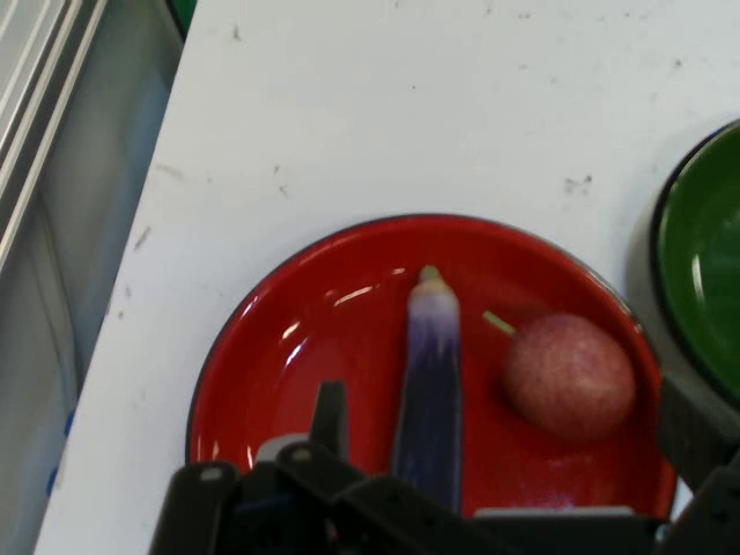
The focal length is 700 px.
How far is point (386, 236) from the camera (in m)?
0.405
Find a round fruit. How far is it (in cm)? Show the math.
Position in the image: (569, 378)
Edges: (511, 345), (631, 408)
Size in pixels = sqrt((631 - 511)^2 + (408 - 345)^2) = 136 px
True size: about 6.3 cm
Distance = focal length * true size / size in pixels = 700 * 6.3 / 136 = 32.4 cm
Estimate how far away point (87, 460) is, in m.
0.395
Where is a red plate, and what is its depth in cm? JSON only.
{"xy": [325, 318], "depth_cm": 41.4}
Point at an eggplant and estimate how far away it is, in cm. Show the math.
Position in the image: (428, 450)
Edges: (403, 386), (460, 389)
Size in pixels = sqrt((460 - 403)^2 + (389 - 386)^2) = 57 px
True size: about 2.9 cm
Distance = focal length * true size / size in pixels = 700 * 2.9 / 57 = 35.6 cm
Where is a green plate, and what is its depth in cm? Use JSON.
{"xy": [695, 242], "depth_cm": 40.9}
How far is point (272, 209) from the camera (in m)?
0.462
